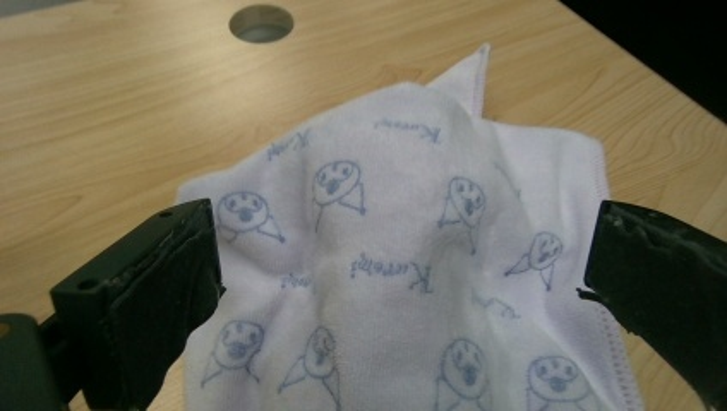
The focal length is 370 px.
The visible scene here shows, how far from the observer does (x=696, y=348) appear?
2.53 inches

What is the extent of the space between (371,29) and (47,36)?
0.779ft

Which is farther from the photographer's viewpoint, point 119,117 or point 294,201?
point 119,117

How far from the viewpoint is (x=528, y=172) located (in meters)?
0.178

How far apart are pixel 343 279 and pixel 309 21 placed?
0.808 ft

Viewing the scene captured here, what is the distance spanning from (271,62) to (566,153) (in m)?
0.203

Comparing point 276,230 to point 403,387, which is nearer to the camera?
point 403,387

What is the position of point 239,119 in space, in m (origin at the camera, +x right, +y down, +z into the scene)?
(-0.079, -0.055, 0.238)

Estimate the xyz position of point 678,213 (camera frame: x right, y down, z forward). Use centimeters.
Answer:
(19.5, 0.5, 22.6)

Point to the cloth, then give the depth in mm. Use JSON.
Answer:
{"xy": [403, 257], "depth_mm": 122}

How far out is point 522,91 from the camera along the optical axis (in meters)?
0.271

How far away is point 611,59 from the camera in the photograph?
0.302m

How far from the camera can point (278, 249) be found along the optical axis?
15.5 cm

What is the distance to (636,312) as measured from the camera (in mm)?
75

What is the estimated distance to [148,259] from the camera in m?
0.063

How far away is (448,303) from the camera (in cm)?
12.0

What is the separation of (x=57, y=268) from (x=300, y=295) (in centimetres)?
12.9

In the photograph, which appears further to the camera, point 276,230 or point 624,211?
point 276,230
